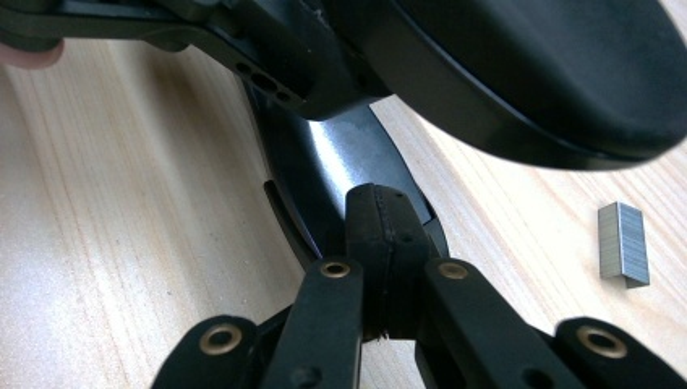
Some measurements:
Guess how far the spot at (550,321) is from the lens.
13.2 centimeters
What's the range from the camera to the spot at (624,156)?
3.7 centimeters
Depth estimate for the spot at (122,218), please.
11.5 centimeters
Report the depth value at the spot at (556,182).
16.2 centimeters
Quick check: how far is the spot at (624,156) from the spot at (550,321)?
11.8 centimeters
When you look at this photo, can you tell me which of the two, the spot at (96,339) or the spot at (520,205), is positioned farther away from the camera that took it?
the spot at (520,205)
